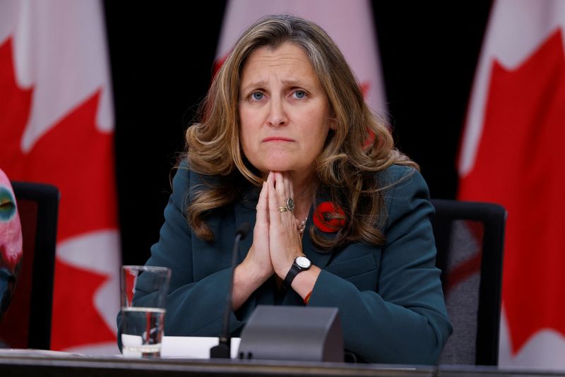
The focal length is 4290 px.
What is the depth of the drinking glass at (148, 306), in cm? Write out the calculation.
Edge pixels: (145, 265), (144, 357)
Physical size parallel to the image plane: about 11.8 cm
Size in pixels = sqrt((145 - 144)^2 + (357 - 265)^2) = 92 px
Depth = focal length * physical size / size in pixels = 4290 * 11.8 / 92 = 550.2 cm
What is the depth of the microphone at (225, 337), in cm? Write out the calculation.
Edge pixels: (240, 226), (220, 358)
Physical size parallel to the image plane: about 17.3 cm
Size in pixels = sqrt((240 - 220)^2 + (358 - 226)^2) = 134 px
Depth = focal length * physical size / size in pixels = 4290 * 17.3 / 134 = 553.9 cm
